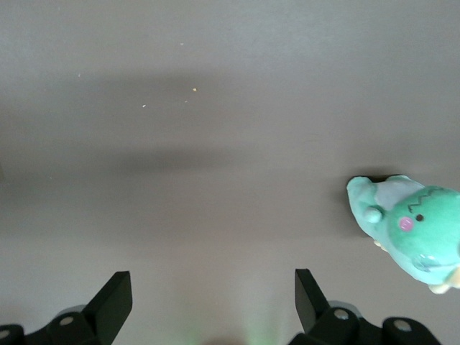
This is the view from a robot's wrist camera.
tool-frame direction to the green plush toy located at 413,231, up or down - Down.
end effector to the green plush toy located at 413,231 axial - 15.9 cm.
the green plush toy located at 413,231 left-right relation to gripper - Right.
